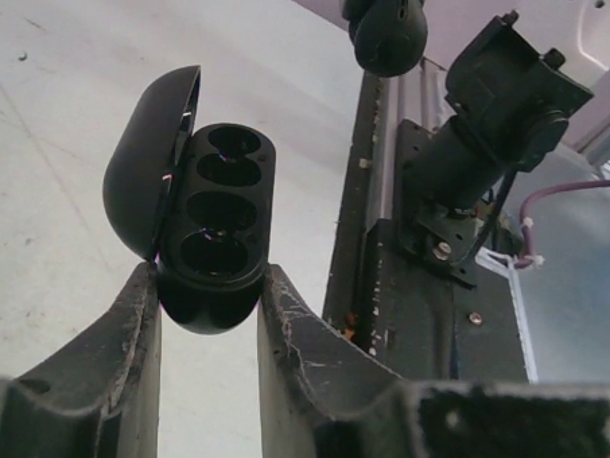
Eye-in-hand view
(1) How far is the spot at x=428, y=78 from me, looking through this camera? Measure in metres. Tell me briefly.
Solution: Around 0.712 m.
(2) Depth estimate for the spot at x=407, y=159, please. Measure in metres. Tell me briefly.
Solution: Depth: 0.517 m.
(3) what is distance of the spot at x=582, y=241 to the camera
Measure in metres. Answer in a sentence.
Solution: The camera is 0.610 m from the spot at x=582, y=241.
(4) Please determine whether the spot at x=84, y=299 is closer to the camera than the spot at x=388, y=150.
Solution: Yes
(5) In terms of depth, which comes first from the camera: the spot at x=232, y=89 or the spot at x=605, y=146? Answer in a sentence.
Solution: The closer one is the spot at x=232, y=89.
